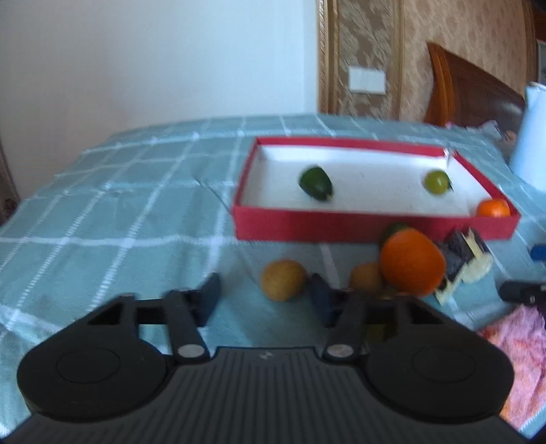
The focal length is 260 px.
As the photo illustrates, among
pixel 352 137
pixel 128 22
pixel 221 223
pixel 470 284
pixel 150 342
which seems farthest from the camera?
pixel 128 22

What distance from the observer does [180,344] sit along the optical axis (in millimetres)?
63

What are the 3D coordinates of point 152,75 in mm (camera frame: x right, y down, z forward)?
(-366, -452, 672)

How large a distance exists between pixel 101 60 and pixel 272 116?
23.83 inches

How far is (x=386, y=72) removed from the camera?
31.42 inches

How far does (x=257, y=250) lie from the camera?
203mm

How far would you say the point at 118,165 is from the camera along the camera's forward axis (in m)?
0.377

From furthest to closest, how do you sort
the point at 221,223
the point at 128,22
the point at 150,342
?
the point at 128,22, the point at 221,223, the point at 150,342

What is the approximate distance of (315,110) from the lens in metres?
0.820

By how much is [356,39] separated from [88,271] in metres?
0.974

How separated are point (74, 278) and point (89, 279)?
1.8 cm

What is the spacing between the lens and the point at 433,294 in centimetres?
14.8

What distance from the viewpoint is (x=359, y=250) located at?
0.198 m

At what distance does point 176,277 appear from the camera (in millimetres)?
179

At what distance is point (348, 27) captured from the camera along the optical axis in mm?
667

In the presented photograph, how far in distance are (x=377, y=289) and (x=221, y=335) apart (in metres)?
0.099

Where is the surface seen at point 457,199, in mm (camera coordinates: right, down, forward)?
(248, -21, 260)

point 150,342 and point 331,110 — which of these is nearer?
point 150,342

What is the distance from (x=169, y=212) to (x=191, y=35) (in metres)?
0.705

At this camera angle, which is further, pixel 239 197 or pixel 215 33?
pixel 215 33

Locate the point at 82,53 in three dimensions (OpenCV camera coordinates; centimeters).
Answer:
(-60.1, -53.3, 53.6)

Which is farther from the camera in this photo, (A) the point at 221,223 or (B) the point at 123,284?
(A) the point at 221,223

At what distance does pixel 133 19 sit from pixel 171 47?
18.0 cm
